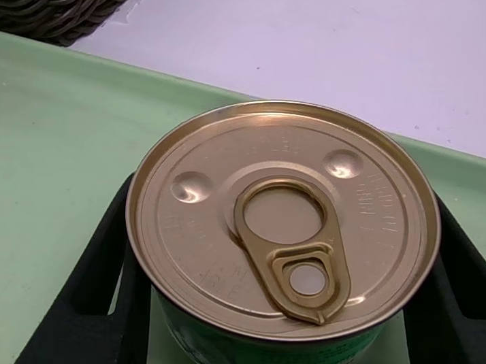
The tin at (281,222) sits 0.099 m from the camera.
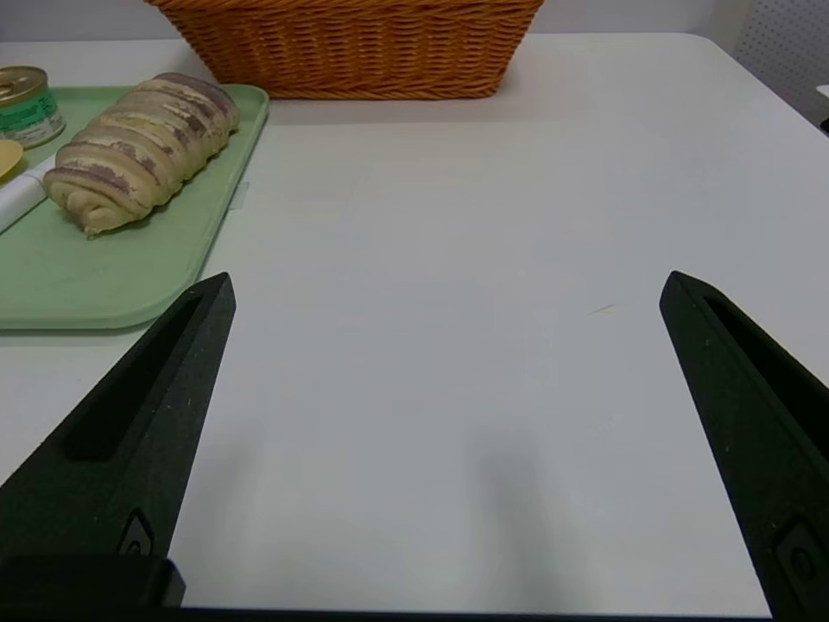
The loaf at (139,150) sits 0.309 m from the camera.
